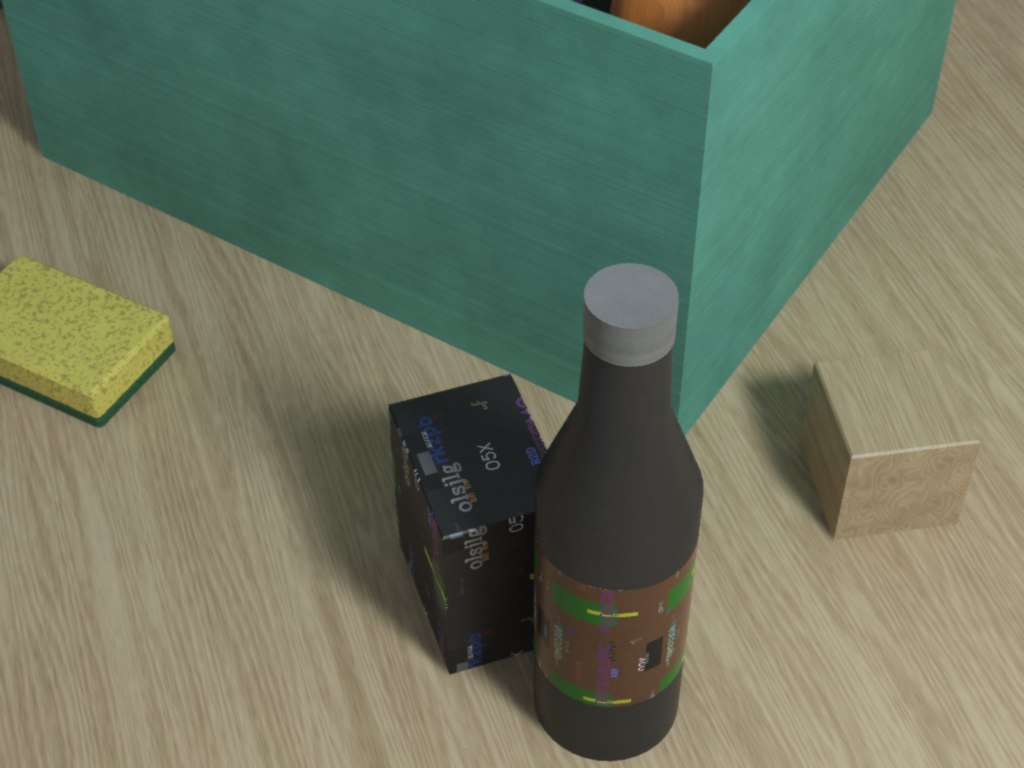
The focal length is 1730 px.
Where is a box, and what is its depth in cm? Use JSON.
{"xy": [469, 515], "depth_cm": 66.4}
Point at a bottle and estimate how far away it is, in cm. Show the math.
Location: (616, 531)
Endpoints: (535, 510), (700, 513)
Apparent size = √((700 − 535)² + (513 − 510)²) = 165 px
Real size ≈ 5.8 cm
Depth = focal length × real size ÷ apparent size = 1730 × 5.8 ÷ 165 = 60.8 cm
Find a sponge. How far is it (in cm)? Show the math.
Location: (76, 341)
Endpoints: (48, 405), (97, 287)
Apparent size = √((97 − 48)² + (405 − 287)²) = 128 px
Real size ≈ 6.4 cm
Depth = focal length × real size ÷ apparent size = 1730 × 6.4 ÷ 128 = 86.5 cm
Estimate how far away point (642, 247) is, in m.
0.735
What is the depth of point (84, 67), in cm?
88.1
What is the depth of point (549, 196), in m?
0.747
